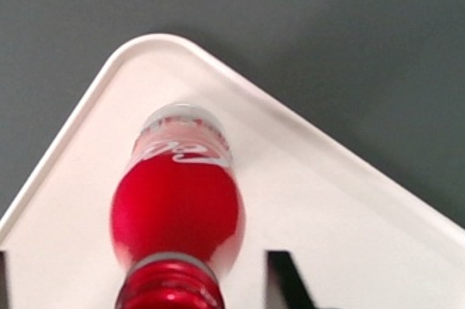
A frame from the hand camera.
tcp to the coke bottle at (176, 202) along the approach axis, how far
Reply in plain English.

The fingertips would draw level with the coke bottle at (176, 202) after a forward move of 3.1 cm.

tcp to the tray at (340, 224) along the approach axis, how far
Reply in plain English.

The fingertips would draw level with the tray at (340, 224) after a forward move of 15.4 cm.

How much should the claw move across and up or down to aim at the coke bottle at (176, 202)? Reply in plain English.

The in-plane displacement between the gripper axis and the coke bottle at (176, 202) amounts to 1.4 cm to the right and 0.9 cm up.

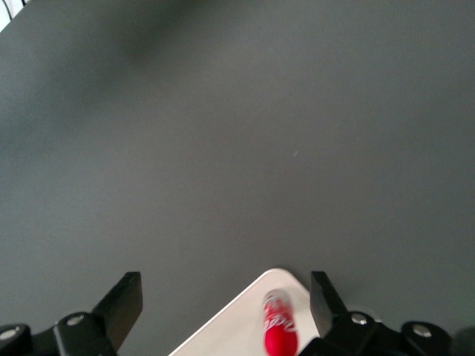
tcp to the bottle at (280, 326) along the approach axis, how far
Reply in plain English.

The fingertips would draw level with the bottle at (280, 326) after a forward move of 23.4 cm.

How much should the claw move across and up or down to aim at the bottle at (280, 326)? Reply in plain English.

The in-plane displacement between the gripper axis and the bottle at (280, 326) amounts to 6.6 cm to the right and 19.3 cm down.

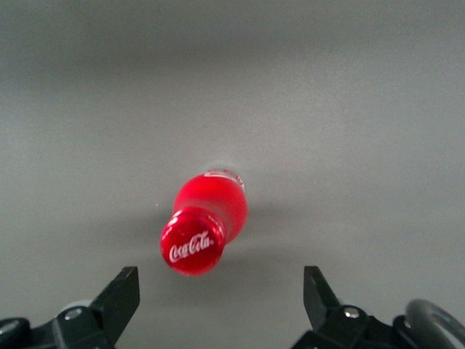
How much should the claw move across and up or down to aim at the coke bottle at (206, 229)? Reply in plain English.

The in-plane displacement between the gripper axis and the coke bottle at (206, 229) amounts to 0.6 cm to the left and 2.3 cm up.

